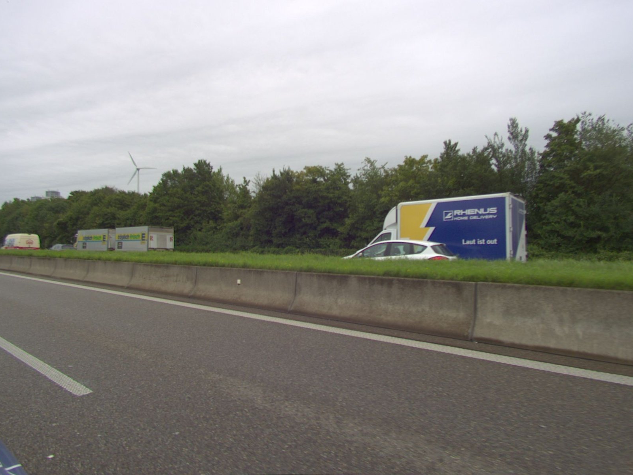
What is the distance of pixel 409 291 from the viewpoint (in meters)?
6.57

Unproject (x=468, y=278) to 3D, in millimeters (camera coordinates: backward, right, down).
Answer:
(-6223, 2324, 612)

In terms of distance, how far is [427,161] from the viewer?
39.9 metres

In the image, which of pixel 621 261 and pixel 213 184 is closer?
pixel 621 261

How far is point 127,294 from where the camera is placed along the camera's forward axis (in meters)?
12.1

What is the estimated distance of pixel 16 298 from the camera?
34.2 ft

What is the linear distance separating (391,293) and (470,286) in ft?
4.14

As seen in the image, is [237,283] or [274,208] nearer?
[237,283]

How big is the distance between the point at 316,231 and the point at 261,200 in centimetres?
923

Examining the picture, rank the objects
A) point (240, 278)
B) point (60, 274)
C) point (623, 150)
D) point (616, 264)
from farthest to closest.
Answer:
point (623, 150) > point (60, 274) > point (240, 278) > point (616, 264)

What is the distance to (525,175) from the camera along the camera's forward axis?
1393 inches

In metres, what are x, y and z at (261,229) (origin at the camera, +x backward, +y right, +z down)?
(-51.36, -7.21, -1.00)

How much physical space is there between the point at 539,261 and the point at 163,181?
71912 millimetres

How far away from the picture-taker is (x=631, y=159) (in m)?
29.8

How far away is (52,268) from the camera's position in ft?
55.5

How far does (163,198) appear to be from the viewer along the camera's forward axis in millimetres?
70312

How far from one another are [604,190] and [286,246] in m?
31.6

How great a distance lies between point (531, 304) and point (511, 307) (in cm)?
26

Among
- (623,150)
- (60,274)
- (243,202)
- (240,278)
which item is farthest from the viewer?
(243,202)

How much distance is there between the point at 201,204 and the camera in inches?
2657

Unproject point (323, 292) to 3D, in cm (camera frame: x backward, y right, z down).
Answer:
(-756, 12, 101)

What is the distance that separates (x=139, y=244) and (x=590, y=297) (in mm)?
36832

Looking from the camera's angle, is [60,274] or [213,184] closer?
[60,274]
